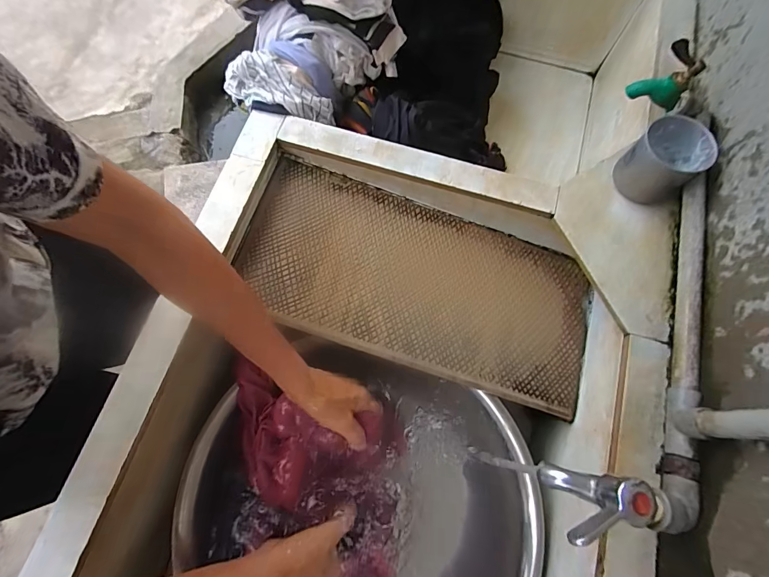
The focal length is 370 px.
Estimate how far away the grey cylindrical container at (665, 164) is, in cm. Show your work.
Edges: (617, 191), (708, 127)
Real span: about 12.2 cm
Span in the image = sqrt((708 - 617)^2 + (191 - 127)^2) = 111 px
Distance = focal length * real span / span in the image = 370 * 12.2 / 111 = 40.7 cm
